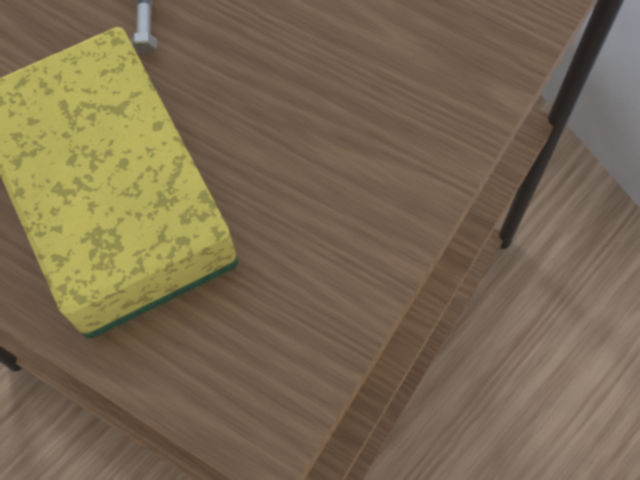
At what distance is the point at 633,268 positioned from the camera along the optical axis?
785 millimetres

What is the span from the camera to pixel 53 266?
1.034 feet

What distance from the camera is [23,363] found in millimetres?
750

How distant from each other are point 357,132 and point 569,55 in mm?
453

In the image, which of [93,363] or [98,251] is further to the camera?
[93,363]

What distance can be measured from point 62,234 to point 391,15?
0.533ft

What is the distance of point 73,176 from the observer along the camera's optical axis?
12.88 inches

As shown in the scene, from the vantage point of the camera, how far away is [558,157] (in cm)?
82.3

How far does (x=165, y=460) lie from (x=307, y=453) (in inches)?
16.62

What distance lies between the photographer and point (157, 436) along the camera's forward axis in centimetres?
52.7

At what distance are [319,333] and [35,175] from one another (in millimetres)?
114

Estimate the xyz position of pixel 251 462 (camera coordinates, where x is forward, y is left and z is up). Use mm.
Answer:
(324, 24, -76)

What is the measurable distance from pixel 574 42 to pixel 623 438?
31.4 centimetres

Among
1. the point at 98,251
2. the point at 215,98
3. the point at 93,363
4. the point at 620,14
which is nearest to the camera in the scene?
the point at 98,251

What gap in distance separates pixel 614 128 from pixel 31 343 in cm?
56.4

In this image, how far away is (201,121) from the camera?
372 mm

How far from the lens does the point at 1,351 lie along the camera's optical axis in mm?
718

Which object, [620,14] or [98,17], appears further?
[620,14]

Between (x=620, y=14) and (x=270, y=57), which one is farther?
(x=620, y=14)

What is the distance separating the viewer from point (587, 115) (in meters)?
0.795

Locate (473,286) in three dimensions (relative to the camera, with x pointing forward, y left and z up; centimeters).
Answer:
(76.4, -12.4, -3.8)

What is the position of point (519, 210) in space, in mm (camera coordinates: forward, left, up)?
(715, -151, 22)

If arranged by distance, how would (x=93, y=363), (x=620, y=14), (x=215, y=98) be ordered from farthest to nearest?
(x=620, y=14)
(x=215, y=98)
(x=93, y=363)
